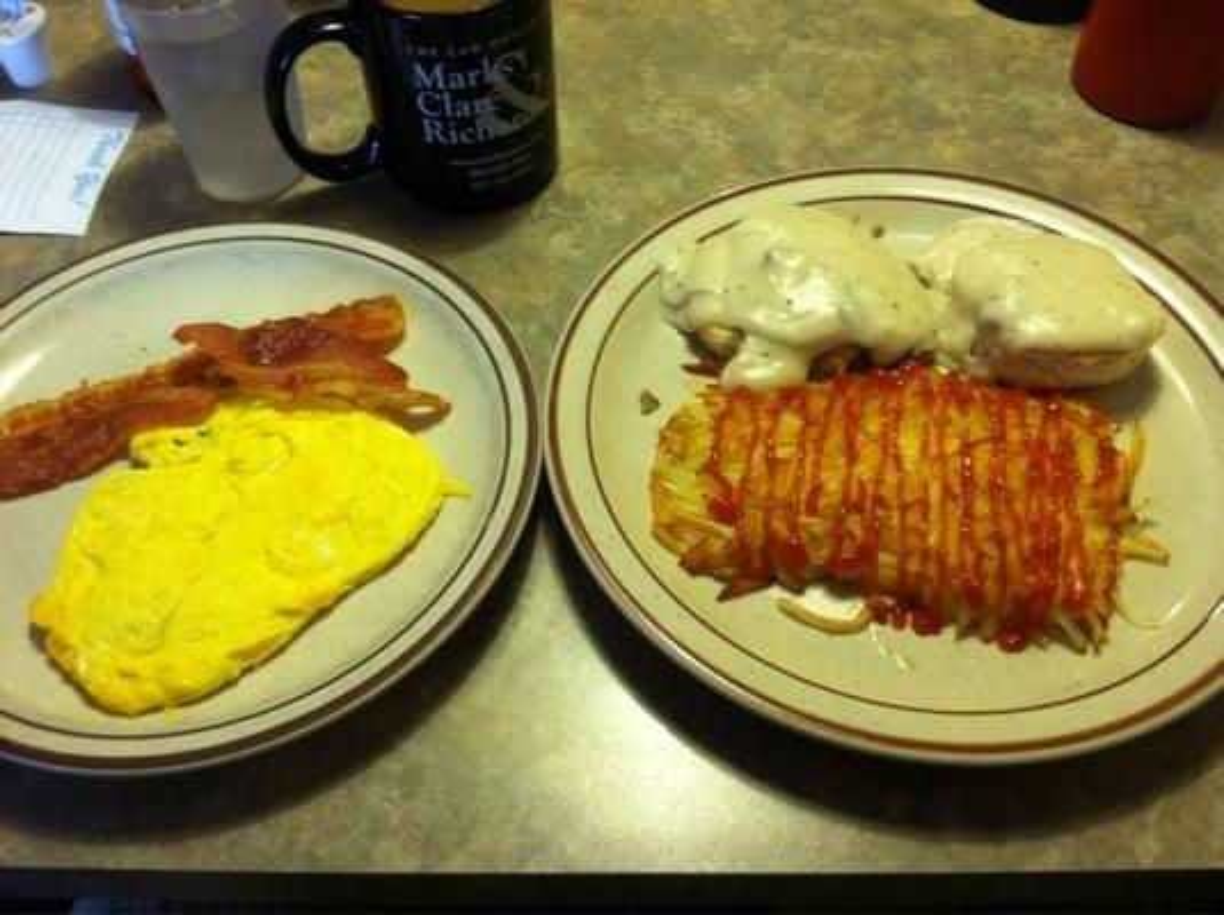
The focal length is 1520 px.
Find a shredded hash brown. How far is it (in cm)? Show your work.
Position in the image: (907, 502)
Endpoints: (655, 470), (1163, 552)
Size in the image = sqrt((1163 - 655)^2 + (552 - 470)^2) = 515 px
Physical size: about 19.2 cm
Depth = focal length * physical size / size in the image = 1520 * 19.2 / 515 = 56.7 cm
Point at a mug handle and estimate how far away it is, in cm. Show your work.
Position in the image: (280, 85)
Endpoints: (296, 19), (335, 179)
Size in the image = sqrt((335 - 296)^2 + (179 - 19)^2) = 165 px
Physical size: about 7.0 cm
Depth = focal length * physical size / size in the image = 1520 * 7.0 / 165 = 64.5 cm
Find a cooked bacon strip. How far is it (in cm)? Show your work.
Position in the image: (307, 367)
Endpoints: (175, 332), (447, 403)
Size in the image = sqrt((447 - 175)^2 + (403 - 332)^2) = 281 px
Physical size: about 11.5 cm
Depth = focal length * physical size / size in the image = 1520 * 11.5 / 281 = 62.2 cm
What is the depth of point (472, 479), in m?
0.595
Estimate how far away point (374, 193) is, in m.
0.739
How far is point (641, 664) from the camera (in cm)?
56.6
